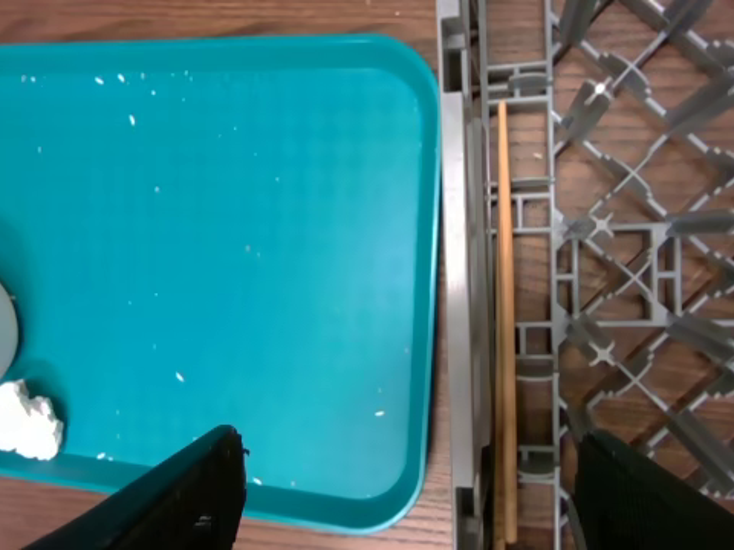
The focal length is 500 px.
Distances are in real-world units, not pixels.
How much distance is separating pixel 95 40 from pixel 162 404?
0.841ft

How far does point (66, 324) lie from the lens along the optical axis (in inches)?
14.72

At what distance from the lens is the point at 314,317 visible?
0.321m

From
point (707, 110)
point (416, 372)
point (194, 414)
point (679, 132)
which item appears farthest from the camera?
point (194, 414)

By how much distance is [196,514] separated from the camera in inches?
3.07

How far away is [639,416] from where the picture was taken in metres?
0.271

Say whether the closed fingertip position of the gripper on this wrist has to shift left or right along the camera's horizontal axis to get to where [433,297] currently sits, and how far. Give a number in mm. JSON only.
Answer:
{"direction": "right", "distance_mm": 32}

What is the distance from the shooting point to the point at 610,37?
0.263 m

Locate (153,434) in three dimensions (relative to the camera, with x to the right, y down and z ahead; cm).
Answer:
(-14.9, 11.2, 36.0)

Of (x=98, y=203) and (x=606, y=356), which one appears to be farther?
(x=98, y=203)

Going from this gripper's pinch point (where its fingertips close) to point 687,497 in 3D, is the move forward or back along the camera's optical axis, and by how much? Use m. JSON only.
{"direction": "back", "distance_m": 0.032}

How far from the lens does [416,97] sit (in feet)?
0.968

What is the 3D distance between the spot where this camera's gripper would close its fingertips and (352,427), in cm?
23.4

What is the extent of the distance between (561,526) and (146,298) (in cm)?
30.6

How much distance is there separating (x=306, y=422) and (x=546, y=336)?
0.533 ft

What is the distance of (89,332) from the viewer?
369mm

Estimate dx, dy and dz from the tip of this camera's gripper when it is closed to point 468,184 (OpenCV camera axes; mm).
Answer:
(34, -72, 105)

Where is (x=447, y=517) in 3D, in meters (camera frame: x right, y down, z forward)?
(0.051, 0.153, 0.309)

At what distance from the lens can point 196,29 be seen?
13.19 inches

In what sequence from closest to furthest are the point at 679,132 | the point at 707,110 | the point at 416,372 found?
1. the point at 707,110
2. the point at 679,132
3. the point at 416,372

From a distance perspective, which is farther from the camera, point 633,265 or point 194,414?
point 194,414

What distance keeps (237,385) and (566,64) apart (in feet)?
0.935

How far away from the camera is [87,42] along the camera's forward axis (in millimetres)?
358

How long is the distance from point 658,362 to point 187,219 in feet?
1.003

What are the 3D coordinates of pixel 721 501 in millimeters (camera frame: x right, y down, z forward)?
(196, 126, 258)

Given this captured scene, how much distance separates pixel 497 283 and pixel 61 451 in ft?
1.122

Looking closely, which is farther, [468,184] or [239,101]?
[239,101]
